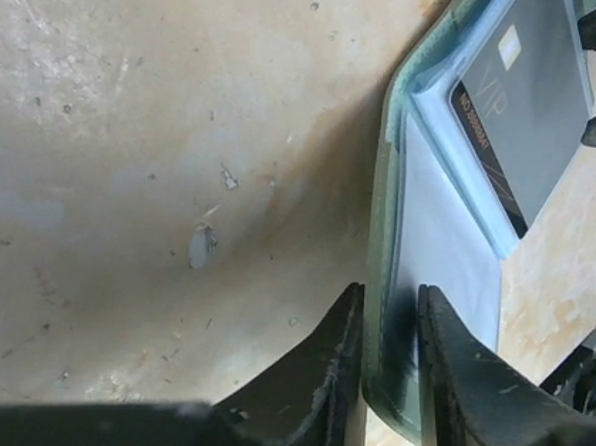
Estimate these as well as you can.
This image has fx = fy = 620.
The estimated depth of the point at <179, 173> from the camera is one hundred twenty-one millimetres.
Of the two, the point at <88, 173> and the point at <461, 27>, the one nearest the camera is the point at <88, 173>.
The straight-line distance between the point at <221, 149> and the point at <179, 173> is ten millimetres.
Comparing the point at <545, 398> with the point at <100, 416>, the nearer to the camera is the point at <100, 416>.
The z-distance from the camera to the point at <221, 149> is one hundred twenty-six millimetres.
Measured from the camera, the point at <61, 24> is ninety-eight millimetres away.
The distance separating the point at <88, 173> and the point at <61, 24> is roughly twenty-four millimetres.
